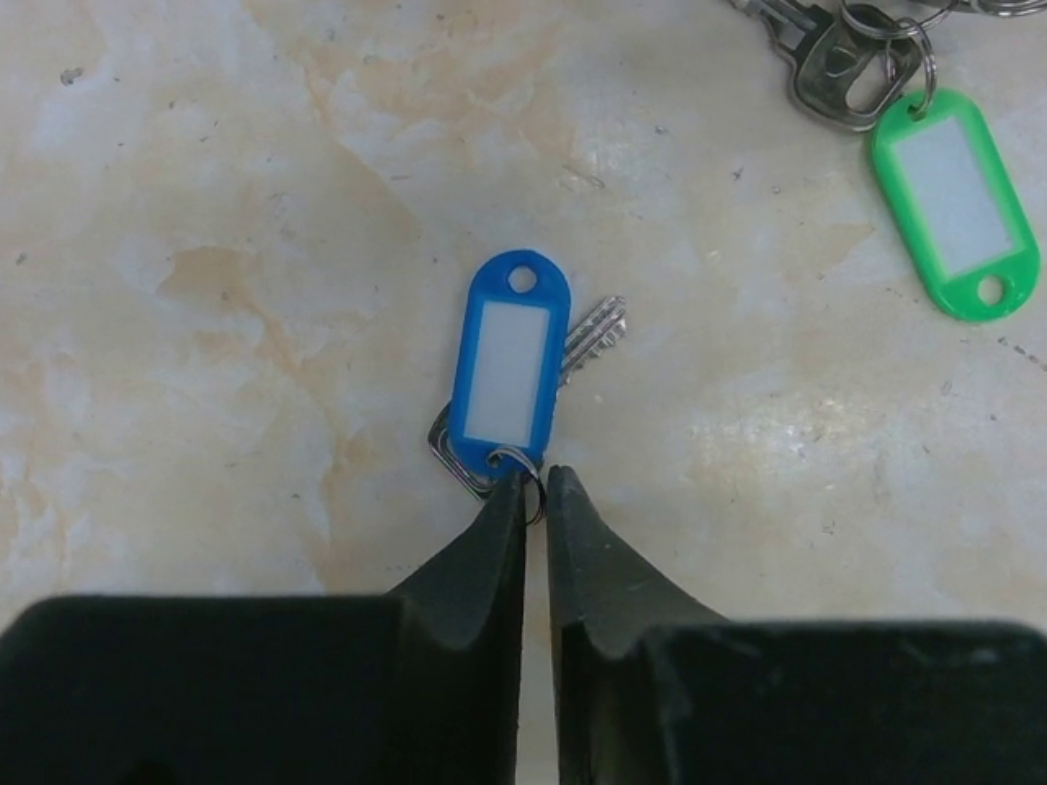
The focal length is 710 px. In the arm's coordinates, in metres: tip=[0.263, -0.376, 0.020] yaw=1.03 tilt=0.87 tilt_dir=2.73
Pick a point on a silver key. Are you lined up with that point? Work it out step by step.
Silver key: pixel (597, 331)
Going straight down, the gripper lands at: (543, 480)
Offset right in the picture ≈ 0.012 m
Offset up in the picture ≈ 0.032 m
Picture right, in the arm's axes = (cos(yaw), sin(yaw)) = (cos(1.03), sin(1.03)) = (0.515, 0.857)
Picture up, in the arm's axes = (-sin(yaw), cos(yaw)) = (-0.857, 0.515)
Move = offset right · picture right + offset up · picture up = 0.012 · (0.515, 0.857) + 0.032 · (-0.857, 0.515) = (-0.021, 0.027) m
Target = tip + move = (0.263, -0.376) + (-0.021, 0.027) = (0.242, -0.349) m
Distance to move = √((-0.021)² + 0.027²) = 0.034 m
Lined up (within 0.02 m)? 0.034 ≥ 0.02, so no
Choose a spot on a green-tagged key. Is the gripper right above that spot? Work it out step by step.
Green-tagged key: pixel (939, 170)
Going straight down, the gripper lands at: (543, 480)
Offset right in the picture ≈ 0.082 m
Offset up in the picture ≈ 0.064 m
Picture right, in the arm's axes = (cos(yaw), sin(yaw)) = (cos(1.03), sin(1.03)) = (0.515, 0.857)
Picture up, in the arm's axes = (-sin(yaw), cos(yaw)) = (-0.857, 0.515)
Move = offset right · picture right + offset up · picture up = 0.082 · (0.515, 0.857) + 0.064 · (-0.857, 0.515) = (-0.013, 0.103) m
Target = tip + move = (0.263, -0.376) + (-0.013, 0.103) = (0.250, -0.273) m
Distance to move = √((-0.013)² + 0.103²) = 0.104 m
Lined up (within 0.02 m)? 0.104 ≥ 0.02, so no
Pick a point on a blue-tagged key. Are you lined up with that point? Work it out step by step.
Blue-tagged key: pixel (521, 295)
Going straight down, the gripper lands at: (543, 480)
Offset right in the picture ≈ -0.004 m
Offset up in the picture ≈ 0.040 m
Picture right, in the arm's axes = (cos(yaw), sin(yaw)) = (cos(1.03), sin(1.03)) = (0.515, 0.857)
Picture up, in the arm's axes = (-sin(yaw), cos(yaw)) = (-0.857, 0.515)
Move = offset right · picture right + offset up · picture up = -0.004 · (0.515, 0.857) + 0.040 · (-0.857, 0.515) = (-0.036, 0.017) m
Target = tip + move = (0.263, -0.376) + (-0.036, 0.017) = (0.227, -0.359) m
Distance to move = √((-0.036)² + 0.017²) = 0.040 m
Lined up (within 0.02 m)? 0.040 ≥ 0.02, so no
